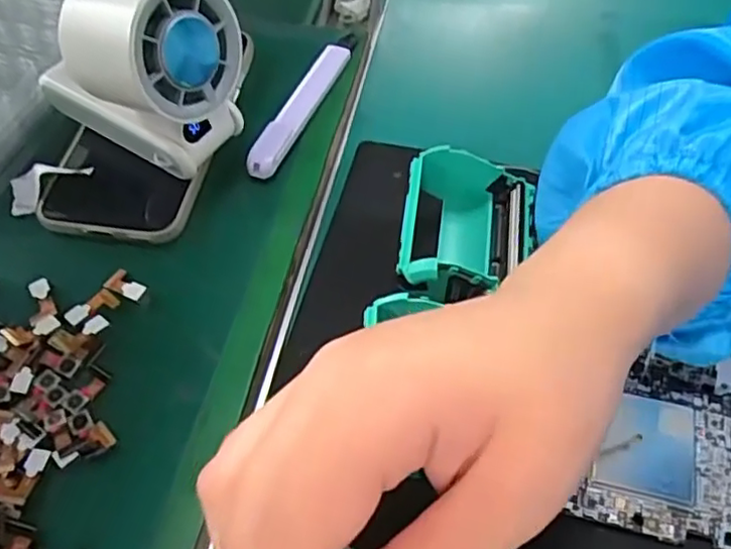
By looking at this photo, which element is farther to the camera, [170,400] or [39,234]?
[39,234]

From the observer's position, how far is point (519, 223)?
1.011 ft

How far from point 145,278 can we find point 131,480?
0.096m

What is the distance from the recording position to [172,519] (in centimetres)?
25.1

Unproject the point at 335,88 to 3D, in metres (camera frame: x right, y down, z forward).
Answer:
(-0.018, -0.113, 0.389)

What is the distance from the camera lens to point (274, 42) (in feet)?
1.359

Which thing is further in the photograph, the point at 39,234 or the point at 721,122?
the point at 39,234

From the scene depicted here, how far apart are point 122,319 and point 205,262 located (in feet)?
0.152

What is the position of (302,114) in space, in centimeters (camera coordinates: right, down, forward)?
(-3.6, -9.1, 36.7)

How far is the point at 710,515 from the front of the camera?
0.828 ft

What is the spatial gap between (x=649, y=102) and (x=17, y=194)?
1.024 feet

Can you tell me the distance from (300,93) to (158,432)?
0.207 metres

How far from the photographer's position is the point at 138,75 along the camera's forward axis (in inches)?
10.54

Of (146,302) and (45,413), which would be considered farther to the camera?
(146,302)

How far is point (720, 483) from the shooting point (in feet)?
0.848

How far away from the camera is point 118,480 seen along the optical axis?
0.840ft

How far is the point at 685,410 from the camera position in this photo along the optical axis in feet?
0.891

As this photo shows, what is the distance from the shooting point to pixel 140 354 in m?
0.286

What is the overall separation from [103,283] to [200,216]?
5.6 cm

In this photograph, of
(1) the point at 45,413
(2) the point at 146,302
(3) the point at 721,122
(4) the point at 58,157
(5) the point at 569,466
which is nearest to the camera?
(5) the point at 569,466

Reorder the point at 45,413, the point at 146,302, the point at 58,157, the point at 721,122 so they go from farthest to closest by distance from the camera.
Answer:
the point at 58,157, the point at 146,302, the point at 45,413, the point at 721,122

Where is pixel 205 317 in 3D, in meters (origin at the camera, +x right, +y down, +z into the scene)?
(-0.074, 0.020, 0.298)
